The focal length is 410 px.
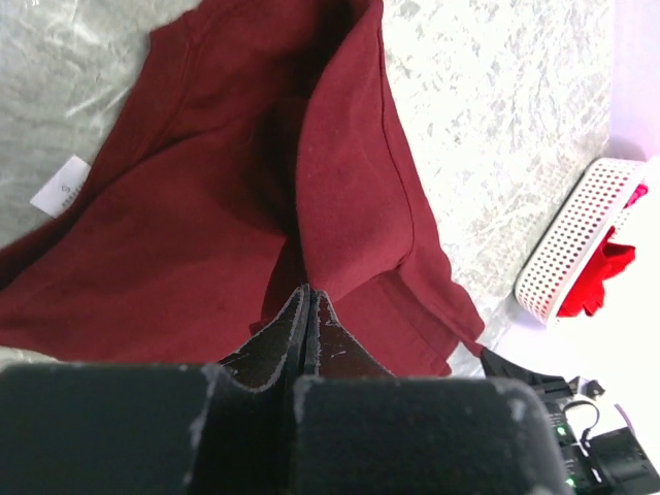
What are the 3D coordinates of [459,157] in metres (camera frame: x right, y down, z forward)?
(0.136, -0.097, 0.420)

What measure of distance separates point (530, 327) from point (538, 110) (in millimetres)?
541

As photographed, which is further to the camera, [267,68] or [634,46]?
[634,46]

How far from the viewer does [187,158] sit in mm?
216

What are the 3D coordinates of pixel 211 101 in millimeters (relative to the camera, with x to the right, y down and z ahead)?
(-63, -80, 216)

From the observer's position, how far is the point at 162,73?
192 mm

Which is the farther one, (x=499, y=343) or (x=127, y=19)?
(x=499, y=343)

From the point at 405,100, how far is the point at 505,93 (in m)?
0.165

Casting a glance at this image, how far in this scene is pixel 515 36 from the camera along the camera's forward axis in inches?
15.29

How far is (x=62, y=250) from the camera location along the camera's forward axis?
0.193 metres

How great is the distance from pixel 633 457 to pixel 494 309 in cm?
29.8

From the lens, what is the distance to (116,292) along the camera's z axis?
0.738ft

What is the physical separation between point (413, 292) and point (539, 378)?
0.924ft

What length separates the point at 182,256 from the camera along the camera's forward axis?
24.6cm

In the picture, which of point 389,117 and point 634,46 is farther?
point 634,46

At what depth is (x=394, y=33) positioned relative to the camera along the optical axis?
0.287 metres

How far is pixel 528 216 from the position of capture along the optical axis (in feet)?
2.089
